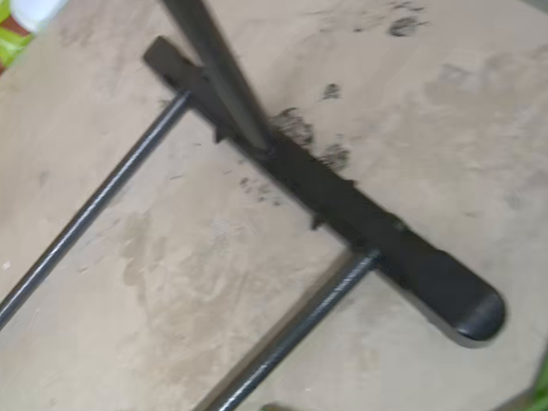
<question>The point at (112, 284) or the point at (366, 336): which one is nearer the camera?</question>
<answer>the point at (366, 336)</answer>
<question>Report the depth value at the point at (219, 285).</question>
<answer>27.1 centimetres</answer>
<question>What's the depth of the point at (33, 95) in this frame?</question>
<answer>41.3 centimetres</answer>
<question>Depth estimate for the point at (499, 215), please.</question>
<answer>24.0 centimetres</answer>
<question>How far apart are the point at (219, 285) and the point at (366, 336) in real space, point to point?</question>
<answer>9.9 centimetres</answer>
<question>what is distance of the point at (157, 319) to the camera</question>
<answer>27.4 centimetres</answer>
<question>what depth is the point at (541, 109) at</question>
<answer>25.6 centimetres</answer>
